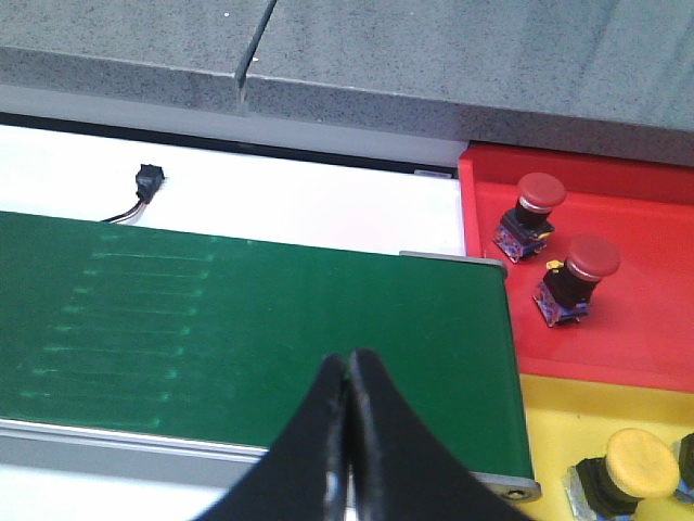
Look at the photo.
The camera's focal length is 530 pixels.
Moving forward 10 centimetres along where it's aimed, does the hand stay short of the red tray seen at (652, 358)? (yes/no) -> Yes.
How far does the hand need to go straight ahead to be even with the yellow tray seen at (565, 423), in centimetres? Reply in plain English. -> In the pointing direction, the distance still to close between the jaws and the yellow tray seen at (565, 423) is 21.2 centimetres.
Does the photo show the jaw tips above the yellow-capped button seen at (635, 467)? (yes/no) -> Yes.
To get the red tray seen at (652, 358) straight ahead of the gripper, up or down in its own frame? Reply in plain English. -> For pointing at the red tray seen at (652, 358), the required vertical shift in the gripper's frame is down.
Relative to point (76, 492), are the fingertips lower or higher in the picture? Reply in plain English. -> In the picture, the fingertips appear higher than point (76, 492).
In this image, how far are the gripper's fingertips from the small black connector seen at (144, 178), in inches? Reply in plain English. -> Straight-line range from the fingertips to the small black connector seen at (144, 178): 17.5 inches.
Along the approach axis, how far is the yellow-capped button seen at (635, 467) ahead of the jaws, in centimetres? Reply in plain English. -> The fingertips would draw even with the yellow-capped button seen at (635, 467) after a forward move of 12.8 centimetres.
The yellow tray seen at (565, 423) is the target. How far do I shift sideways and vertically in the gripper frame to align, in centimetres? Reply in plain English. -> To center the yellow tray seen at (565, 423) on the tool axis, the gripper moves 15.5 centimetres to the right and 17.9 centimetres down.
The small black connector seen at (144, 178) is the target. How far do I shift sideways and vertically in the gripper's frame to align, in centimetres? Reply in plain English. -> Aligning the claw with the small black connector seen at (144, 178) in gripper coordinates takes 19.0 centimetres to the left and 4.4 centimetres down.
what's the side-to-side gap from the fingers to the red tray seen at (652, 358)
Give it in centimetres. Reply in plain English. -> The lateral shift required before the jaws line up with the red tray seen at (652, 358) is 23.9 centimetres to the right.
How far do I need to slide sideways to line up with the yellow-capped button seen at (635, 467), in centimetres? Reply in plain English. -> The off-center distance of the yellow-capped button seen at (635, 467) from the gripper centerline is 15.5 centimetres to the right.
